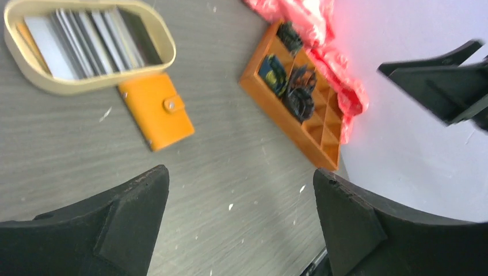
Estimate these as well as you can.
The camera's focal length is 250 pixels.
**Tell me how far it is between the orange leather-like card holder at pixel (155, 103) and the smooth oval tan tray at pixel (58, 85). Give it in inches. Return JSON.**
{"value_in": 4.5}

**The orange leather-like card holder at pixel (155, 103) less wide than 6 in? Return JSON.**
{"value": true}

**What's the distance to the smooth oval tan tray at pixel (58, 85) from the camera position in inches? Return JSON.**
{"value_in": 10.7}

